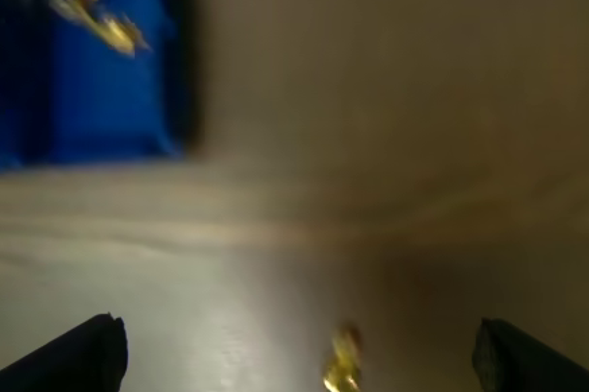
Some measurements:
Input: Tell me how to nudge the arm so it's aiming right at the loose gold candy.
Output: 2.2 centimetres right / 16.4 centimetres down
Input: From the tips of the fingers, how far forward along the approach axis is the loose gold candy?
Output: Roughly 11.2 centimetres
